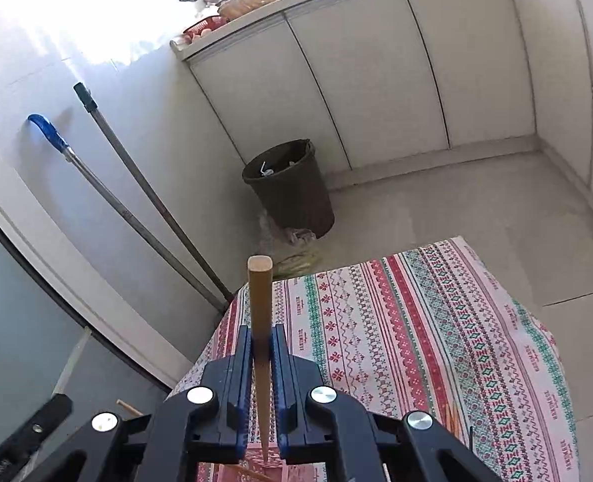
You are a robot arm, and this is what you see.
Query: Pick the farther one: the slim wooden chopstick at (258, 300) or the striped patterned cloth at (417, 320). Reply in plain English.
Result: The striped patterned cloth, by depth.
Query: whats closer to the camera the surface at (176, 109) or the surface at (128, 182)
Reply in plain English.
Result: The surface at (128, 182) sits closer.
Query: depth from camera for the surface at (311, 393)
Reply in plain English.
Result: About 8 centimeters from the camera.
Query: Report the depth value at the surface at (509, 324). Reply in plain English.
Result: Estimated at 34 centimeters.
